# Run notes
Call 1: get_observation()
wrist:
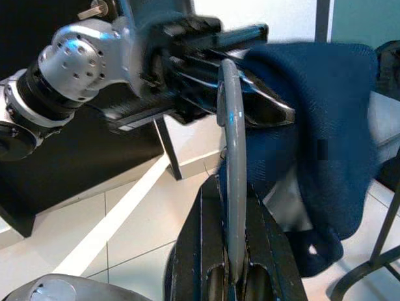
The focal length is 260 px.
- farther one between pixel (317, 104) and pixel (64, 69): pixel (64, 69)
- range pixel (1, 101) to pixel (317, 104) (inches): 12.0
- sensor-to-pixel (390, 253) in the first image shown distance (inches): 33.5
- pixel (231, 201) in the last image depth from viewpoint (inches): 2.6
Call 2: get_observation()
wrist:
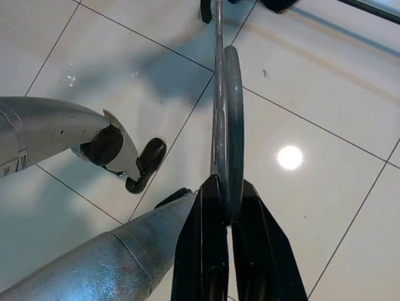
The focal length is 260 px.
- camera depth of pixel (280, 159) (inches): 29.1
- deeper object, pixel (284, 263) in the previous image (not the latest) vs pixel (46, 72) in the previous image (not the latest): pixel (46, 72) in the previous image (not the latest)
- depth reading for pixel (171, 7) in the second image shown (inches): 32.7
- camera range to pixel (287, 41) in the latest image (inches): 29.6
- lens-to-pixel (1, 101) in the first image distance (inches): 10.6
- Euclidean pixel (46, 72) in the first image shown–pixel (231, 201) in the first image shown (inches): 10.5
